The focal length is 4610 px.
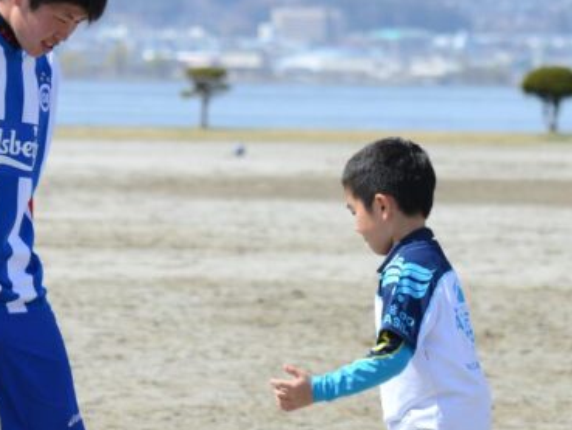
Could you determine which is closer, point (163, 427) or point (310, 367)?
point (163, 427)

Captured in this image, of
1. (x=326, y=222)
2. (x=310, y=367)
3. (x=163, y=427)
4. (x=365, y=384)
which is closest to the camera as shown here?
(x=365, y=384)

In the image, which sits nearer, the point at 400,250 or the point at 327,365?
the point at 400,250

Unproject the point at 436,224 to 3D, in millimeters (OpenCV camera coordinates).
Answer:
(1555, 96, 47725)

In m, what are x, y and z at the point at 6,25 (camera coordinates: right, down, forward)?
(-0.77, -0.52, 12.74)

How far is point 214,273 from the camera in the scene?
3650 cm

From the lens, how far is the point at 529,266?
127 feet

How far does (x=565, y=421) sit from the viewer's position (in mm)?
23054

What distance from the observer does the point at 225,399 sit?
78.7 ft

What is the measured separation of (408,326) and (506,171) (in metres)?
61.8

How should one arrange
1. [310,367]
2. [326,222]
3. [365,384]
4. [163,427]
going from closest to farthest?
[365,384] < [163,427] < [310,367] < [326,222]

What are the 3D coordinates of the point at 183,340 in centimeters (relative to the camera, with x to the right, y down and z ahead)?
(-63, 77, 2838)

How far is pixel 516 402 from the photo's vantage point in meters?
24.3

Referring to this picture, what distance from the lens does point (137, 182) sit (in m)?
62.6

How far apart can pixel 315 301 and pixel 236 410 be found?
963cm

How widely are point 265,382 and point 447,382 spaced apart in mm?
13442

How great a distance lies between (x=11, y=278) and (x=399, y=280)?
1.59 metres

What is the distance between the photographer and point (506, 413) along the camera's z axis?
77.4 ft

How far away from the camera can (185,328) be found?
29539mm

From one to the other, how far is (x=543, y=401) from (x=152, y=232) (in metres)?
20.4

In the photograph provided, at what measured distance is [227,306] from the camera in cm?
3199

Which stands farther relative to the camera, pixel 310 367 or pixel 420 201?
pixel 310 367

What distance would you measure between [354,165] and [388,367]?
66cm
